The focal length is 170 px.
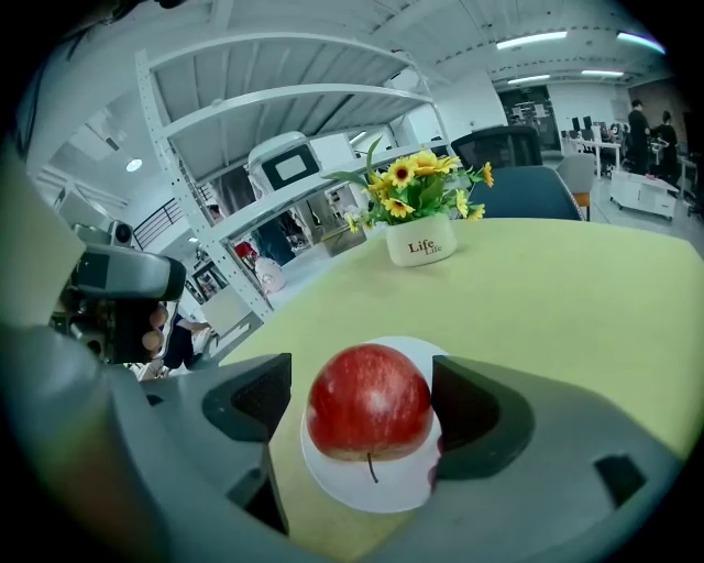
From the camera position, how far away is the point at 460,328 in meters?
0.154

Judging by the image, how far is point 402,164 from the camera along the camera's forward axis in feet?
0.598

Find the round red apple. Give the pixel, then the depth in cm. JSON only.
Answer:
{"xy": [367, 401], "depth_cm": 5.5}

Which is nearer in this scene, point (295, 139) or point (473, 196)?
point (473, 196)

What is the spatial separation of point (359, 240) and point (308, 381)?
71.5cm

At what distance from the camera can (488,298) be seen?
0.535 ft

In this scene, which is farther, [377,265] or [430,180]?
[377,265]

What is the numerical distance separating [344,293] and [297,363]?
0.148m

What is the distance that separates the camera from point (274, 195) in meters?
0.529

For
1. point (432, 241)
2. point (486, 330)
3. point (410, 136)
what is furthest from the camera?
point (410, 136)

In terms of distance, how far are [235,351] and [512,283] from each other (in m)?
0.502

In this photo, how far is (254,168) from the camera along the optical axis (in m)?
0.581

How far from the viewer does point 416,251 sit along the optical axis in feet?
0.864

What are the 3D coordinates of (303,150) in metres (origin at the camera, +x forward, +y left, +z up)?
(0.621, 0.239, 0.573)

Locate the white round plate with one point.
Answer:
(380,492)

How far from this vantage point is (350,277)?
1.149ft

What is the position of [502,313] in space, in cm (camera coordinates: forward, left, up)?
(14.0, -15.3, -3.8)

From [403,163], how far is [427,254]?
0.145 m

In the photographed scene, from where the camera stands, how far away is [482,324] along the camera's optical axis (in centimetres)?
14.4
